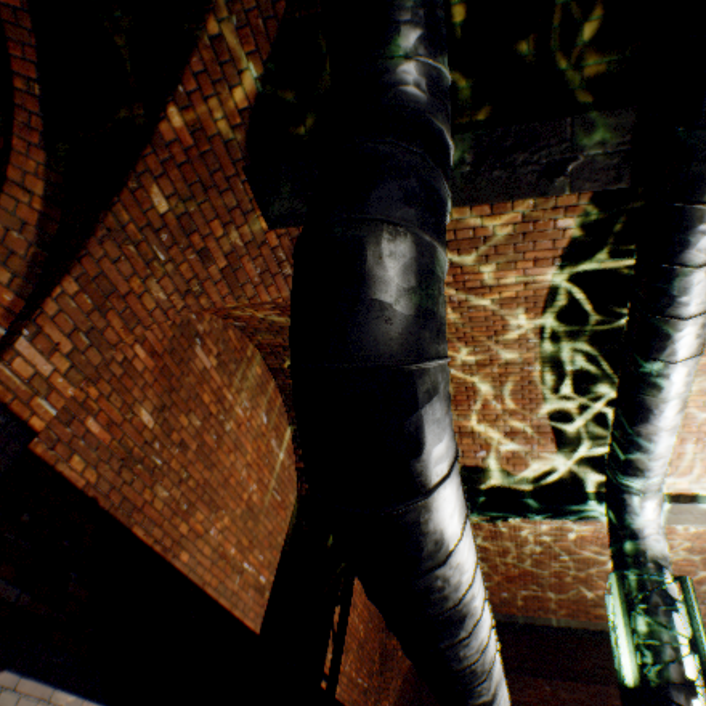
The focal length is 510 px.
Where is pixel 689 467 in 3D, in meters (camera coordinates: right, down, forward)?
(3.98, 1.35, 6.00)

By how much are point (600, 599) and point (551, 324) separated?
706cm

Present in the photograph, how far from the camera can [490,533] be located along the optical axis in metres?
8.64

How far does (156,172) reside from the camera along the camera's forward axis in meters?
3.51

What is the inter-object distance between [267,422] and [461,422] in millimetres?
2394

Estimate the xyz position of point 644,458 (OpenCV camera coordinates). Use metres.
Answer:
(2.98, 1.07, 5.20)

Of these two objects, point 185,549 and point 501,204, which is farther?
point 185,549

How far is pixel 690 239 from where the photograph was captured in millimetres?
3343

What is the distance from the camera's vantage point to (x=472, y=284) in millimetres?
4741

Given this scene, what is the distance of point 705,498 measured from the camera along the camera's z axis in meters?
6.13

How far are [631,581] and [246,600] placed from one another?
4.21m

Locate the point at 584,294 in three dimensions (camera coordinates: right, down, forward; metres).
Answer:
(2.14, -0.55, 4.64)

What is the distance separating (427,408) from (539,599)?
9.85 m

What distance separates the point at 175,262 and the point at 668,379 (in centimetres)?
414

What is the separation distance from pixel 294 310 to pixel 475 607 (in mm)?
1963

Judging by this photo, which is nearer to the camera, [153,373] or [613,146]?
[613,146]

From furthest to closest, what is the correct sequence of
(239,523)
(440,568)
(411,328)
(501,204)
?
(239,523)
(501,204)
(440,568)
(411,328)

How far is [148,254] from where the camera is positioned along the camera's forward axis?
3688mm

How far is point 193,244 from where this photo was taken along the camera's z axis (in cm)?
391

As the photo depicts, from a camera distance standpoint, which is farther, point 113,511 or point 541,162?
point 113,511

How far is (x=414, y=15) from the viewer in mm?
2353

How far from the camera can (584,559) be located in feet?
28.9

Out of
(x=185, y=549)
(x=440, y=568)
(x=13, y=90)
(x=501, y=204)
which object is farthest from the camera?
(x=185, y=549)
